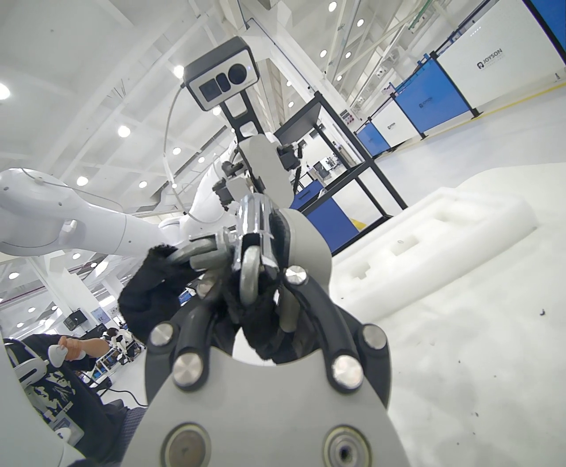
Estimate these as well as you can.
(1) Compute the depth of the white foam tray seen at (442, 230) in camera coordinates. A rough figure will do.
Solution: 32 centimetres
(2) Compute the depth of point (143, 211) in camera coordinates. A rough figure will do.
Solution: 672 centimetres
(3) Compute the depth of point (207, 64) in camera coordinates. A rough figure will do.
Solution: 18 centimetres
